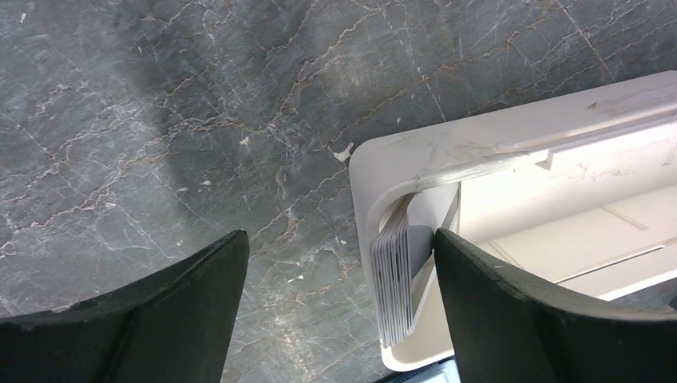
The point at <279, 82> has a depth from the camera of 0.145 metres.
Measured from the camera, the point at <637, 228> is 0.208 metres away.
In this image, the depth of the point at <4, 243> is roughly 0.144 metres.
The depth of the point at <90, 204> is 0.146 metres.
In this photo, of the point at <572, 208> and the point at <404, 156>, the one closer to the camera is the point at <404, 156>.
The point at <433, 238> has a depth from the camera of 0.142 metres.
